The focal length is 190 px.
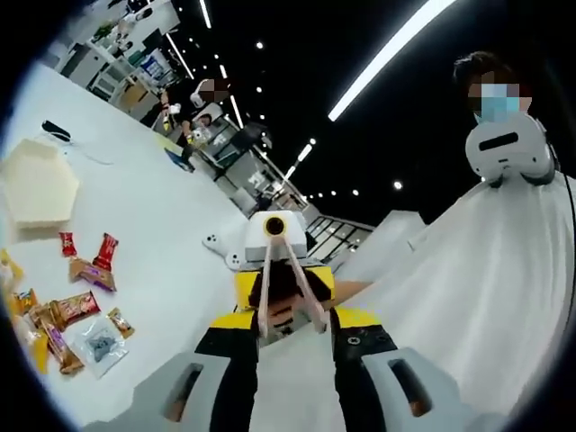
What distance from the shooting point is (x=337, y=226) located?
5.576 m

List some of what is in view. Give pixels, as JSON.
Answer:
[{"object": "clear pouch", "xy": [97, 345]}]

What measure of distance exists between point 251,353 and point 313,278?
84 mm

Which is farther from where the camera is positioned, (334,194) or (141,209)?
(334,194)

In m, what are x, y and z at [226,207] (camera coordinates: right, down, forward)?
(-0.499, -0.100, 1.399)

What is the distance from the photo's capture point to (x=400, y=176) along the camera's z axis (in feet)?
9.303

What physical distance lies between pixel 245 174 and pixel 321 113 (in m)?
3.137

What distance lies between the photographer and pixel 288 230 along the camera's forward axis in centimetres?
23.3

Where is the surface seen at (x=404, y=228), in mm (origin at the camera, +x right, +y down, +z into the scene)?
(1626, 109, 2414)

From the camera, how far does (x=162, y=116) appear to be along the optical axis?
3.429ft

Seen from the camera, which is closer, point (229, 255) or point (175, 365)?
point (175, 365)

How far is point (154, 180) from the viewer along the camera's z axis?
579 mm

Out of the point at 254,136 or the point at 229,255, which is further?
the point at 254,136

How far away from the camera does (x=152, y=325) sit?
206 mm

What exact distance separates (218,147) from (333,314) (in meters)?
6.250

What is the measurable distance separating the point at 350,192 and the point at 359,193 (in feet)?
1.102

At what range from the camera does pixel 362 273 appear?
2298 millimetres

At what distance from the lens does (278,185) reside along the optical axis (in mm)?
5792
